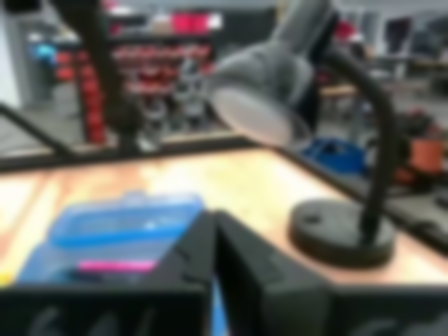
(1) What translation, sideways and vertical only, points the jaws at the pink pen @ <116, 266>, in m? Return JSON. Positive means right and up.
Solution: {"right_m": -0.086, "up_m": -0.170}
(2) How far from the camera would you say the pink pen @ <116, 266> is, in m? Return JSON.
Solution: {"result_m": 0.346}
